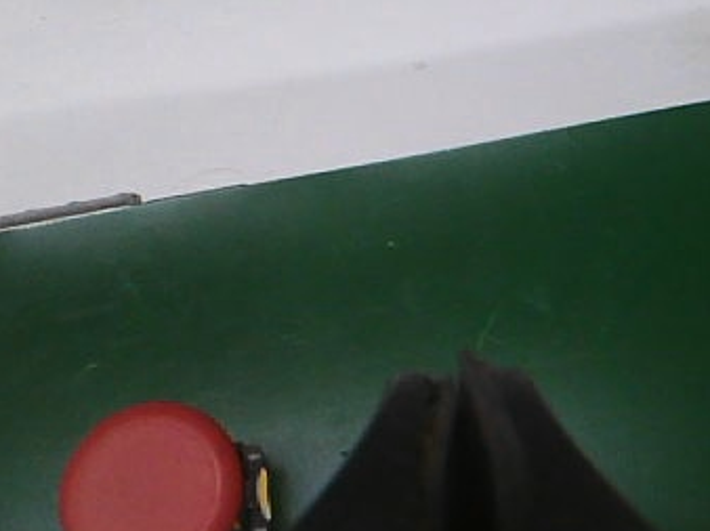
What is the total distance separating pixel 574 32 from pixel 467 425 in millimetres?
336

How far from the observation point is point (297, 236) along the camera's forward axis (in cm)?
32.3

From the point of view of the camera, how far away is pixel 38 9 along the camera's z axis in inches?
16.85

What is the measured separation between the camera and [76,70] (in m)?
0.418

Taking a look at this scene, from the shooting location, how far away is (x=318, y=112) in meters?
0.410

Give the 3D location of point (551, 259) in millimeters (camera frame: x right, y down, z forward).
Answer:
(61, -2, 318)

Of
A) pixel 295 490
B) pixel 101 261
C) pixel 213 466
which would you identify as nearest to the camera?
pixel 213 466

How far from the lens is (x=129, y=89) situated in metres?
0.415

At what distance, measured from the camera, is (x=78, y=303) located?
12.52 inches

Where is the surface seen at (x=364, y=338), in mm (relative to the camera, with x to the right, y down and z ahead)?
(3, 22, 312)

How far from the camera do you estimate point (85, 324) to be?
0.316 metres

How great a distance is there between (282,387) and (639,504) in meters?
0.109

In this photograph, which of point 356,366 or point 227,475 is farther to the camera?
point 356,366

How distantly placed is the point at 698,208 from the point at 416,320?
0.097 meters

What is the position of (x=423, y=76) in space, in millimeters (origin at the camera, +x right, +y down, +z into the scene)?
(28, -77, 413)

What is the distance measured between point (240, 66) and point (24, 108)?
84 mm

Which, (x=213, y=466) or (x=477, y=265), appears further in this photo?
(x=477, y=265)

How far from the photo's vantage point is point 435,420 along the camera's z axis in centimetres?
10.7

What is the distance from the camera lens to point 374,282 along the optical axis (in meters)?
0.317

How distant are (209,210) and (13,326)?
0.213 ft

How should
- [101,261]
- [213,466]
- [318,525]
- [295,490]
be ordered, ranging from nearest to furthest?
[318,525]
[213,466]
[295,490]
[101,261]

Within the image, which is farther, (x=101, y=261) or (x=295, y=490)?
(x=101, y=261)

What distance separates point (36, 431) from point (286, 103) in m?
0.164
